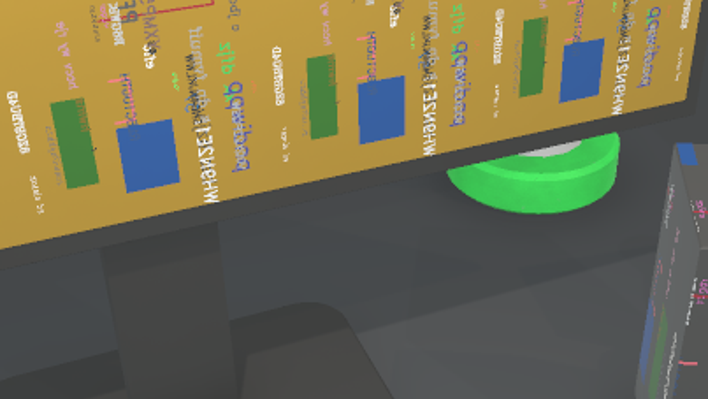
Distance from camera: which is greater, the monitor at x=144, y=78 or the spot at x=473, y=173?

The spot at x=473, y=173 is more distant.

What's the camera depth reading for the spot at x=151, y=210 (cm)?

Maybe 49.1 centimetres.

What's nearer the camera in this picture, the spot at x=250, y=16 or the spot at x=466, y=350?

The spot at x=250, y=16 is closer.

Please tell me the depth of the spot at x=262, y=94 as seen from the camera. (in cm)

48.1 centimetres, roughly.

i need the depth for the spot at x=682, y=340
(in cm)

46.5 centimetres or so.

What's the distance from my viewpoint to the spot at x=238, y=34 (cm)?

Looks like 46.2 centimetres.

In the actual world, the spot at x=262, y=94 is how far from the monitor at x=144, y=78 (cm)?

Roughly 5.4 centimetres in a straight line.

